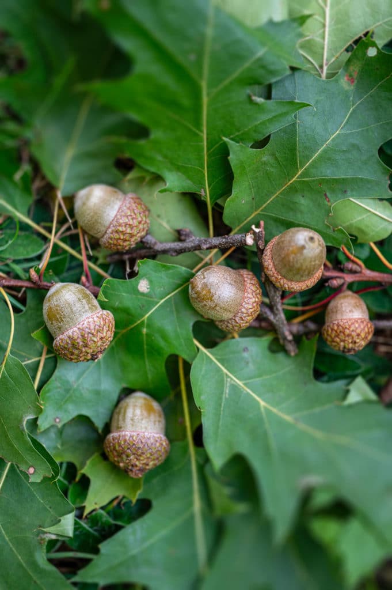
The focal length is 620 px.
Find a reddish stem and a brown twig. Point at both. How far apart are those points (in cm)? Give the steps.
Reddish stem: pixel (84, 259), depth ≈ 19.0 cm
Brown twig: pixel (184, 245), depth ≈ 18.7 cm
Offset across the image ≈ 3.0 cm
Depth offset = 19.0 − 18.7 = 0.3 cm
Distance = √(offset across the image² + depth offset²) = √(3.0² + 0.3²) = 3.0 cm
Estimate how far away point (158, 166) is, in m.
0.174
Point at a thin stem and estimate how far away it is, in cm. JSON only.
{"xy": [196, 480], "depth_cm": 18.2}
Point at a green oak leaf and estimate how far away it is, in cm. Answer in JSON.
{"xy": [130, 347], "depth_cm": 18.6}
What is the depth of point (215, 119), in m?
0.167
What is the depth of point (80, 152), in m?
0.160
